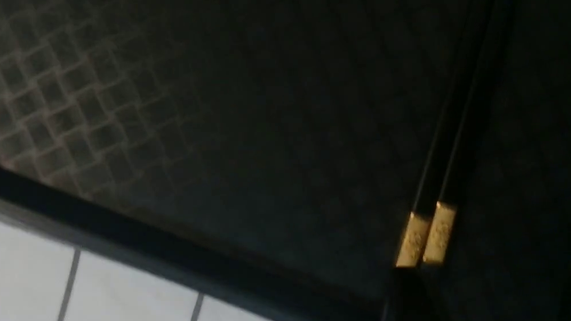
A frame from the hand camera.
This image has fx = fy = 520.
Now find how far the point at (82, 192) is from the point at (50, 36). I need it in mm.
54
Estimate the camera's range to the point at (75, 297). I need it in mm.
187
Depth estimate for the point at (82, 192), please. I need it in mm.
180
